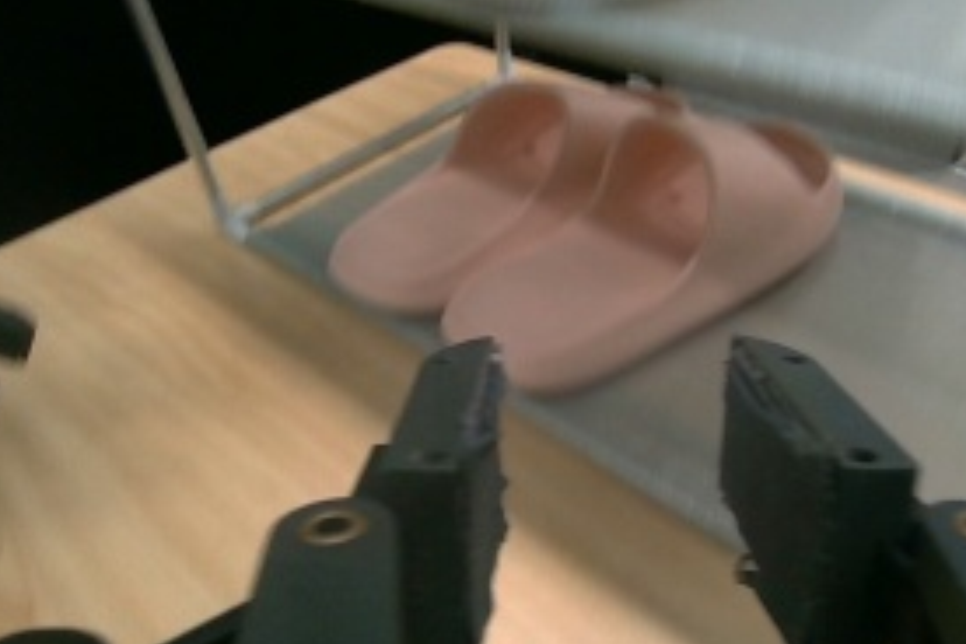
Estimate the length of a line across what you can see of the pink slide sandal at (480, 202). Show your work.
Actual size ≈ 17.8 cm
Edge pixels: (375, 305), (599, 88)
Size in pixels = √((599 − 375)² + (305 − 88)²) = 312 px
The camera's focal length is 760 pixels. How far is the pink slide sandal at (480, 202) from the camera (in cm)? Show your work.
Depth = focal length × actual size / size in pixels = 760 × 17.8 / 312 = 43.4 cm
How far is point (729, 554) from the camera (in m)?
0.297
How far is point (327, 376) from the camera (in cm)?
38.8
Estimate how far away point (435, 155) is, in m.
0.541
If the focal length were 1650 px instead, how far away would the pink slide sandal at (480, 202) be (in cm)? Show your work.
Depth = focal length × actual size / size in pixels = 1650 × 17.8 / 312 = 94.1 cm
